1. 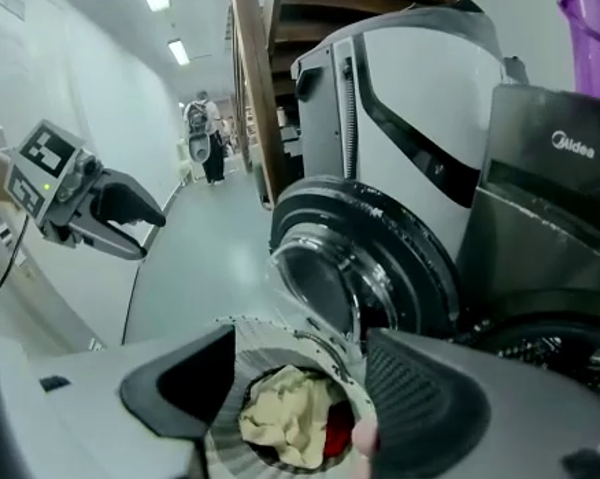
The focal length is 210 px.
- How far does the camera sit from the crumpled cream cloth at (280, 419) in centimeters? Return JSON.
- {"value_cm": 45.8}
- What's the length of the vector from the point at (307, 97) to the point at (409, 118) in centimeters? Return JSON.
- {"value_cm": 39.2}
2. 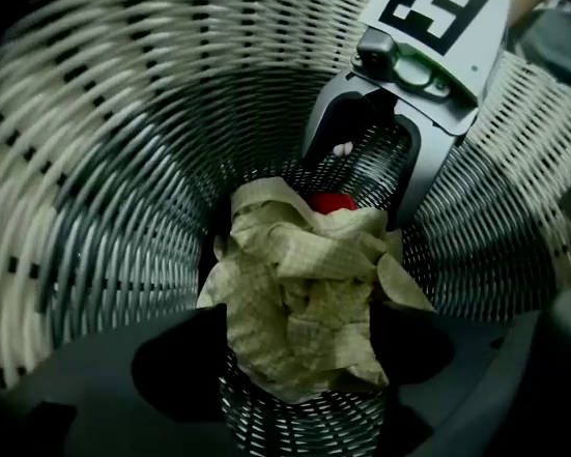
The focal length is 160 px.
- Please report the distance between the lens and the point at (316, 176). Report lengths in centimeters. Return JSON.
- {"value_cm": 26.4}
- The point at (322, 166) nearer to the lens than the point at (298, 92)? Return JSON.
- {"value": false}
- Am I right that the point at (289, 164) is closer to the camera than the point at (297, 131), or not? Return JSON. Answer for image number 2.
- {"value": false}
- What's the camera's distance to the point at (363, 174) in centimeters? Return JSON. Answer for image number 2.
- {"value_cm": 25.1}
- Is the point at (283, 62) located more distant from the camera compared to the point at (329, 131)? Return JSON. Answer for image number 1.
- {"value": true}
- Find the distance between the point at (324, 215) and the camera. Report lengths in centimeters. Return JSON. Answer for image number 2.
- {"value_cm": 25.9}
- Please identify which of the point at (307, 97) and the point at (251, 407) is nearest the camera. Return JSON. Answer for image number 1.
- {"value": "point at (251, 407)"}
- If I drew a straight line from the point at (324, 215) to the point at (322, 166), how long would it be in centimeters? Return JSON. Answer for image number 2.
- {"value_cm": 8.6}
